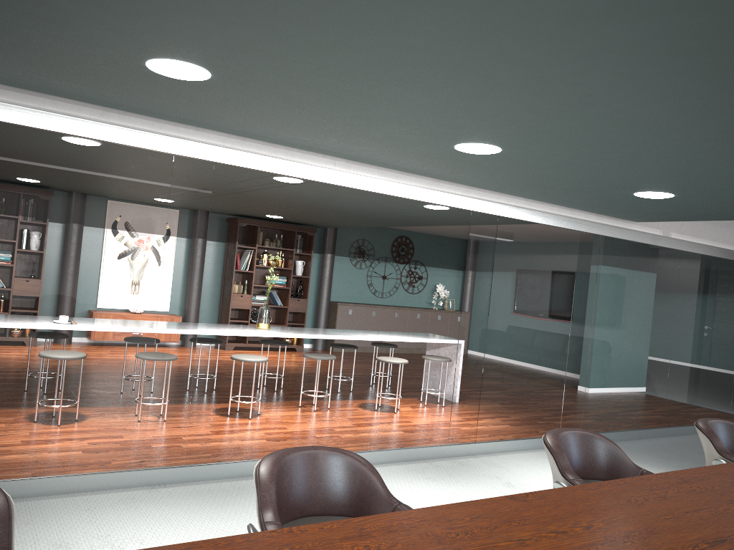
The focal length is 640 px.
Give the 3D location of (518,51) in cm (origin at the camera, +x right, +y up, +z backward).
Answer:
(46, 68, -195)

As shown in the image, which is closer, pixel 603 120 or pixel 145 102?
pixel 603 120

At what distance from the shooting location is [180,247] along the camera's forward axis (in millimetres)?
3641

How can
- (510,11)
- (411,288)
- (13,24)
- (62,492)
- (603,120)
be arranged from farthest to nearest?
(411,288)
(62,492)
(603,120)
(13,24)
(510,11)

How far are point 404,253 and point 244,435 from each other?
7258mm

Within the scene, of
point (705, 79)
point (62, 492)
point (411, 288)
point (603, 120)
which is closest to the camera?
point (705, 79)

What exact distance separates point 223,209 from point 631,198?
588 centimetres

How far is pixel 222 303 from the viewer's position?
9720 mm

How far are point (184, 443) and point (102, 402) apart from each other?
21.5 inches

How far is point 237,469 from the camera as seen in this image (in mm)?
3872

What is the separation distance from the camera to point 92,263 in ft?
11.1

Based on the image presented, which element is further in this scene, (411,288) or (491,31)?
(411,288)

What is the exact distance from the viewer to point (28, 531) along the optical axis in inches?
113

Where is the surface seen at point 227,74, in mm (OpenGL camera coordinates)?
(-546, 784, -2489)

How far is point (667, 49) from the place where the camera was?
1811 millimetres

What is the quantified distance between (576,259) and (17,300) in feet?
14.0

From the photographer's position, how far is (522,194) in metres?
4.77

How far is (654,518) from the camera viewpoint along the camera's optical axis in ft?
5.83

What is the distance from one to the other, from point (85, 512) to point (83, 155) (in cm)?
182

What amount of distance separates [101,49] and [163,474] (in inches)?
93.2

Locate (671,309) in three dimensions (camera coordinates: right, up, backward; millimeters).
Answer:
(3026, -339, -6321)

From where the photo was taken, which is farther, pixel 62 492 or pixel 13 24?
pixel 62 492

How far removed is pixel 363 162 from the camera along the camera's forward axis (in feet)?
13.6
